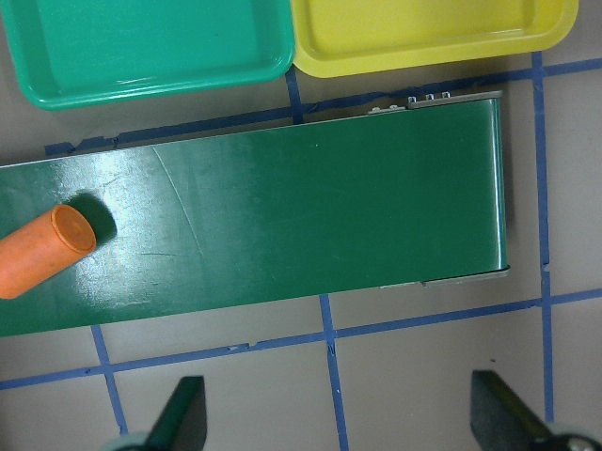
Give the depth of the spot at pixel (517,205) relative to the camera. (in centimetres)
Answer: 45.1 cm
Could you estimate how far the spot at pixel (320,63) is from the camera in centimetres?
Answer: 38.9 cm
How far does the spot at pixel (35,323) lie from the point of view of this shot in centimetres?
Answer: 39.1 cm
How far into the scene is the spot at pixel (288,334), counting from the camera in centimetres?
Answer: 47.5 cm
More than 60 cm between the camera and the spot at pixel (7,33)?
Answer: No
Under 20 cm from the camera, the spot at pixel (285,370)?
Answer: No
